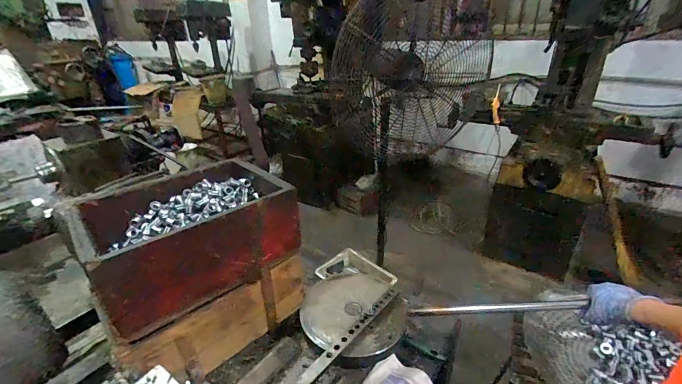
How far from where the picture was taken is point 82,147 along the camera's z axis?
43.46 inches

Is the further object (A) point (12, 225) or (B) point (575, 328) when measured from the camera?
(A) point (12, 225)

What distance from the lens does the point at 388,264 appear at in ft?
7.337

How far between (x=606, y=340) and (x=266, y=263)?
29.90 inches

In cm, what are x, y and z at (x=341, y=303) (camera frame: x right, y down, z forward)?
(0.0, 20.4, 61.3)

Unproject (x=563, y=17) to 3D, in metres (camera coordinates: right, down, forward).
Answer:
(1.094, -0.858, 1.650)

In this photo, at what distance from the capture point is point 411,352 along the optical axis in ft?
2.199

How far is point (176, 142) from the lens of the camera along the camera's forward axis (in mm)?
1327

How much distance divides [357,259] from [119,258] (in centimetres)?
56.0

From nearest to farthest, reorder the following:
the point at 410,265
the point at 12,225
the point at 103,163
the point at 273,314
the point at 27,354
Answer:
the point at 27,354
the point at 273,314
the point at 12,225
the point at 103,163
the point at 410,265

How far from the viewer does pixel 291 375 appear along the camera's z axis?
540 mm

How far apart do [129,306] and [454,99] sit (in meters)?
1.749

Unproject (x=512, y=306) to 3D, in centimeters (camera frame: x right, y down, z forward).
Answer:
(31.7, 21.2, 62.1)

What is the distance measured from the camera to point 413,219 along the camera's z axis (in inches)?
96.63

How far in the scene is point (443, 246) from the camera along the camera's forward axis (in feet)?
7.348

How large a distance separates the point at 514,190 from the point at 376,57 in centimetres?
121.9

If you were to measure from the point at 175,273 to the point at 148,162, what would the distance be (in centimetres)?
83.6

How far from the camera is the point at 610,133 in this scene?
1.657 m

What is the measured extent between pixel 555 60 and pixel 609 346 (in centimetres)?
157.0

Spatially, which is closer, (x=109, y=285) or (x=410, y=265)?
(x=109, y=285)

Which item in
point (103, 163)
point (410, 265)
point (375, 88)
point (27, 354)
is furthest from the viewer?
point (410, 265)

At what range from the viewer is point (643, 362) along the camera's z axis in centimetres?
68.5

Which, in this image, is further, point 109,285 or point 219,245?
point 219,245
